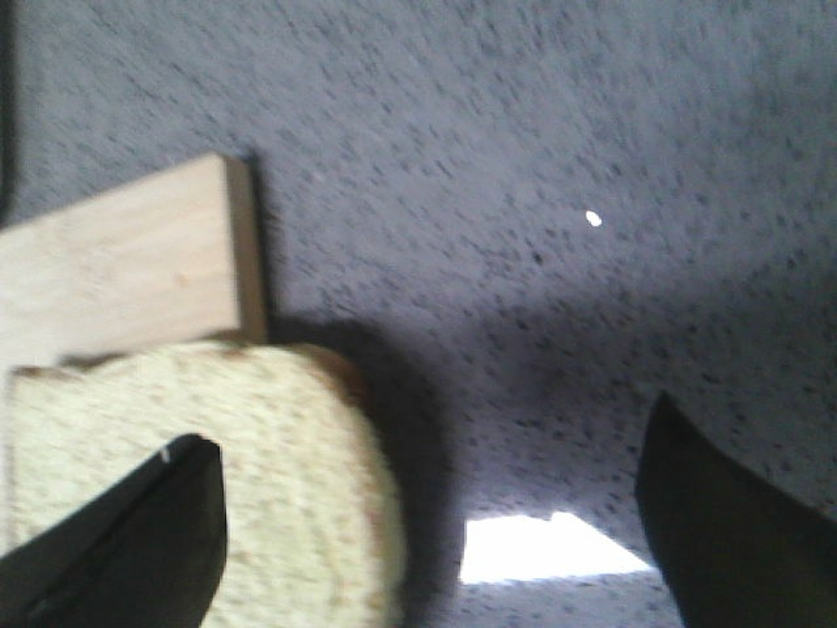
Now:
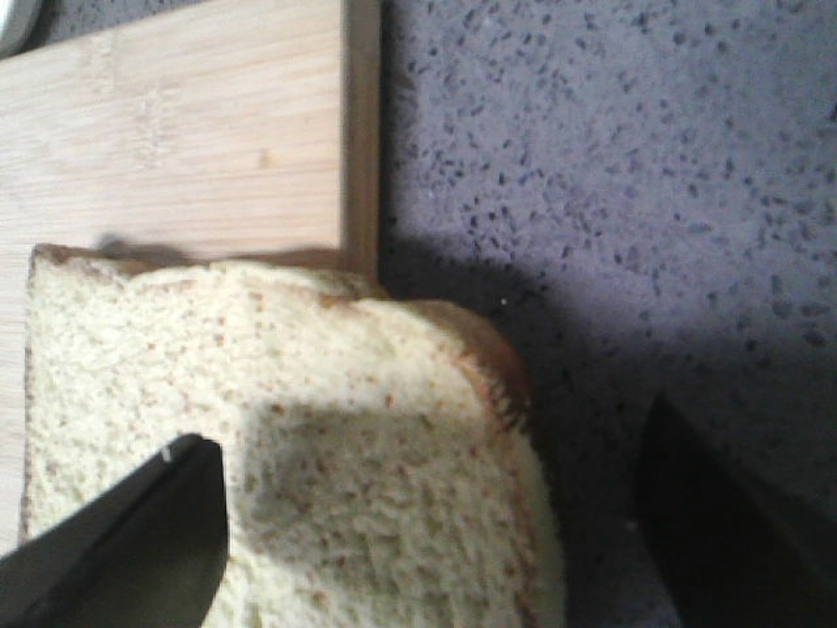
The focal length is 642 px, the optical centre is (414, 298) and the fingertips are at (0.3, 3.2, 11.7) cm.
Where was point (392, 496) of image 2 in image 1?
[282, 469]
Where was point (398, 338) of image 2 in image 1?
[275, 366]
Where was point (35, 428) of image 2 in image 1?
[18, 505]
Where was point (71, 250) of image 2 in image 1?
[40, 368]
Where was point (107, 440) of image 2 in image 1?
[77, 495]
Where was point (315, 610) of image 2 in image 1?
[241, 565]
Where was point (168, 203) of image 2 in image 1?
[109, 323]
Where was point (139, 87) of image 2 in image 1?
[83, 247]
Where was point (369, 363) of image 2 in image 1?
[258, 387]
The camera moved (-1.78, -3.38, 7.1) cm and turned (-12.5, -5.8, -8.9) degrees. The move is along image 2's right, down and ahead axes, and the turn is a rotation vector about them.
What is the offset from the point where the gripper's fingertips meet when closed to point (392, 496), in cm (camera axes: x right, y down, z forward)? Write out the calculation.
In image 1: (282, 469)
Lens distortion: small
Corrected for the turn = (282, 469) rotated by (12.5, 5.8, 8.9) degrees = (338, 308)
Shift in y = 308 − 496 = -188 px
Pixels from centre = 308 − 298 = 10 px
Depth = (focal length × move down − pixels from centre × move ahead) ÷ shift = (642 × (-3.38) − 10 × 7.1) ÷ (-188) = (-2169.96 − 71) ÷ (-188) = -2240.96 ÷ (-188) = 11.9 cm
Right of the camera = (x − centre x) × depth ÷ focal length = (392 − 414) × 11.9 ÷ 642 = -0.4 cm
Down from the camera = (y − centre y) × depth ÷ focal length = (496 − 298) × 11.9 ÷ 642 = 3.7 cm
Offset = (right, down, depth) − fingertips = (-0.4, 3.7, 11.9) − (0.3, 3.2, 11.7) = (-0.7, 0.5, 0.2) cm
If I closed now, would that point be between the fingertips? yes
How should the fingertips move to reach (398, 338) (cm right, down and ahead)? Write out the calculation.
In image 1: (275, 366)
Lens distortion: small
Corrected for the turn = (275, 366) rotated by (12.5, 5.8, 8.9) degrees = (344, 209)
Shift in y = 209 − 338 = -129 px
Pixels from centre = 209 − 298 = -89 px
Depth = (focal length × move down − pixels from centre × move ahead) ÷ shift = (642 × (-3.38) − (-89) × 7.1) ÷ (-129) = (-2169.96 − (-631.9)) ÷ (-129) = -1538.06 ÷ (-129) = 11.9 cm
Right of the camera = (x − centre x) × depth ÷ focal length = (398 − 414) × 11.9 ÷ 642 = -0.3 cm
Down from the camera = (y − centre y) × depth ÷ focal length = (338 − 298) × 11.9 ÷ 642 = 0.7 cm
Offset = (right, down, depth) − fingertips = (-0.3, 0.7, 11.9) − (0.3, 3.2, 11.7) = (-0.6, -2.5, 0.2) cm
If I closed now, would that point be between the fingertips? no
